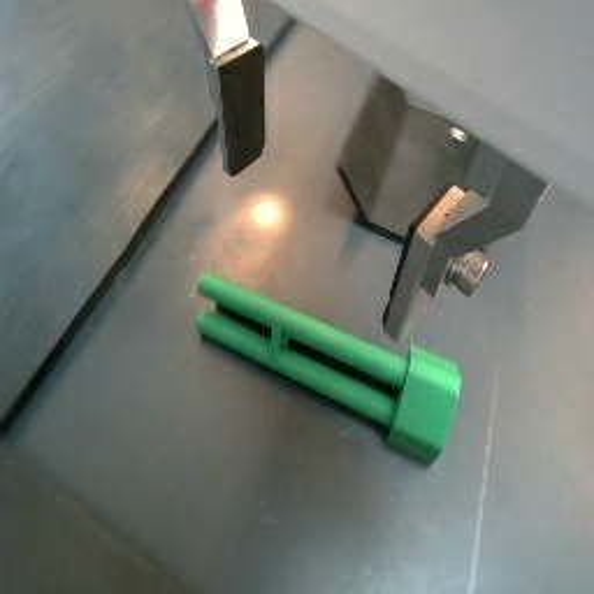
[request] I want to know how far the point at (551, 518) is from the camera.
[reply] around 19 centimetres
[request] Please tell me the depth of the point at (226, 400) as seen from the camera.
[reply] around 21 centimetres
[request] Between the point at (446, 393) and the point at (585, 254), which is further from where the shot was taken?
[reply] the point at (585, 254)
